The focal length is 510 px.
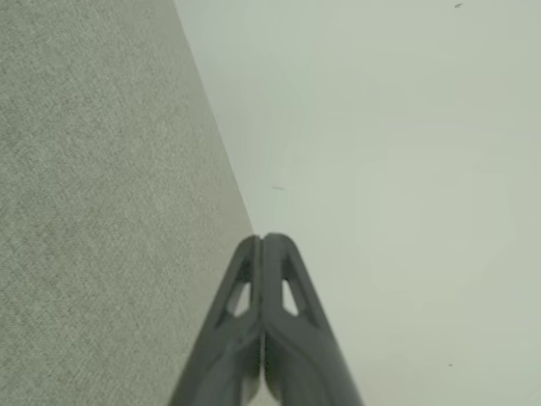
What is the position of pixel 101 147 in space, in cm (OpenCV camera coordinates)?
(-9.2, -3.0, 27.6)

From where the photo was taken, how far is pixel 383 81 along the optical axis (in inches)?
19.98

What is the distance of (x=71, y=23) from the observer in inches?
10.77

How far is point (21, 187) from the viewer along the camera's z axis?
0.210m

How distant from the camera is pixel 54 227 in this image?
226 millimetres

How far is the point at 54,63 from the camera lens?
0.252m

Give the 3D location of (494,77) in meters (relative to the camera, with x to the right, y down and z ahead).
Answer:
(0.216, -0.121, 0.498)

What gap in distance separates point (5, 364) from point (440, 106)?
1.484ft

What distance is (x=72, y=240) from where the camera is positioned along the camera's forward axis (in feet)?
0.776

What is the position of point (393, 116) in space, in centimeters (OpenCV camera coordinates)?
(12.4, -8.6, 52.0)

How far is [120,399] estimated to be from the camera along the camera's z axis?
0.249 m

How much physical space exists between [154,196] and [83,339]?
0.113 m

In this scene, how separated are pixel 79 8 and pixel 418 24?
32.2 centimetres

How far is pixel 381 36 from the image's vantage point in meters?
0.492

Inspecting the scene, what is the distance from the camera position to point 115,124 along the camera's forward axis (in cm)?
29.5

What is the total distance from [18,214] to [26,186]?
0.047ft
